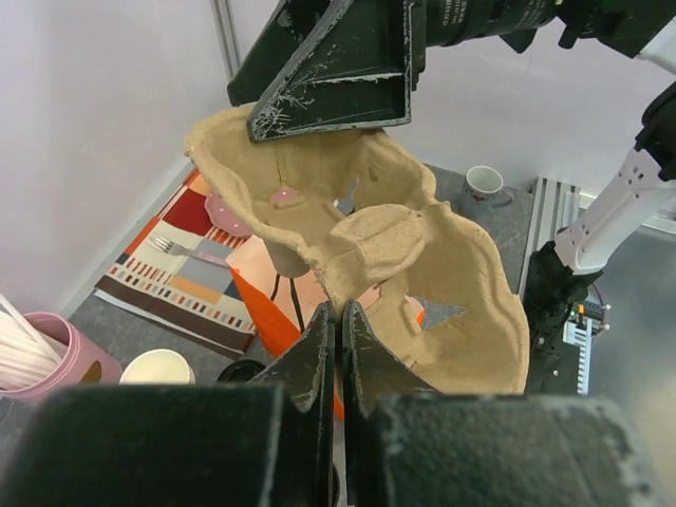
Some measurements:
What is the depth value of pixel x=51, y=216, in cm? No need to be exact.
65 centimeters.
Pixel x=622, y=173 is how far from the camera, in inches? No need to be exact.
19 inches.
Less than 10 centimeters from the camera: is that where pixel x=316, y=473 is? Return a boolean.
True
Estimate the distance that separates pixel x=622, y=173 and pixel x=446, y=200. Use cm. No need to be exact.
39 centimeters.
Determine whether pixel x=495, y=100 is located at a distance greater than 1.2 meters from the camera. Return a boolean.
False
